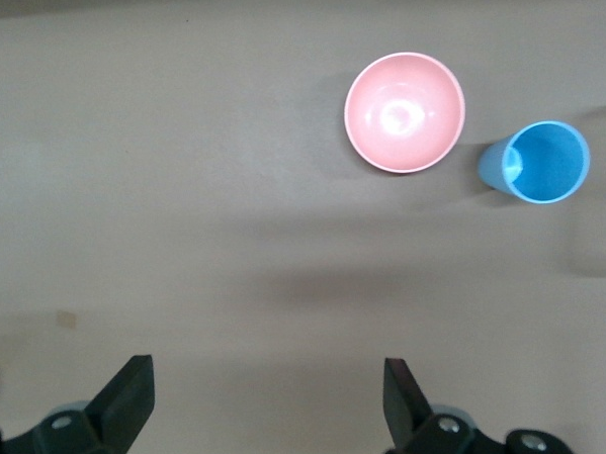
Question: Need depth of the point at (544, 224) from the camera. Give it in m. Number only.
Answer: 0.506

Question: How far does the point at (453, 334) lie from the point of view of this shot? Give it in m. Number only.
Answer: 0.530

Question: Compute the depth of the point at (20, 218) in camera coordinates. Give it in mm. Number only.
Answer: 544

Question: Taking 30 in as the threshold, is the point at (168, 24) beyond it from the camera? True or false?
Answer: False

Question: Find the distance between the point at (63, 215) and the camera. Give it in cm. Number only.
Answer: 54.0

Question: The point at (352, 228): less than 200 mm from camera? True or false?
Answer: False

